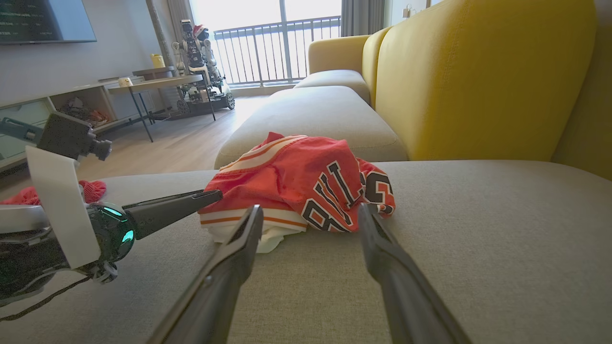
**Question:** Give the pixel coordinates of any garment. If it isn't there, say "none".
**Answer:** (306,187)

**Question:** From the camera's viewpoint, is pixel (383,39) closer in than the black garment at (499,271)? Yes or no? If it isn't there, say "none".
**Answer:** none

